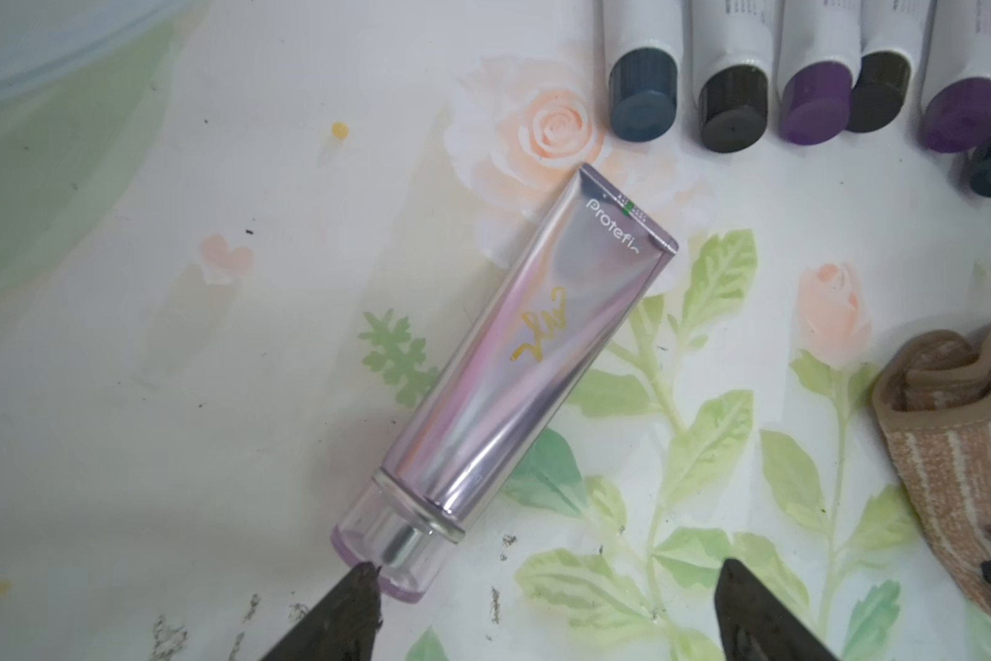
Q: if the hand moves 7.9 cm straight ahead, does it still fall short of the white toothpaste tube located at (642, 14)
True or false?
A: True.
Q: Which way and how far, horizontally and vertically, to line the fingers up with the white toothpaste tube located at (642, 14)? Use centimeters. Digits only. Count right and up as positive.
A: (3.3, 12.5)
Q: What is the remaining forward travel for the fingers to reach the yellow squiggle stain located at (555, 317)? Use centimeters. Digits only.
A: 7.7
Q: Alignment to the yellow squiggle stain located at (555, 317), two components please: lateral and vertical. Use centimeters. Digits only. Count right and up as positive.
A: (0.0, 3.1)
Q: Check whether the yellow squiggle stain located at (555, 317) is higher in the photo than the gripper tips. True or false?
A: True.
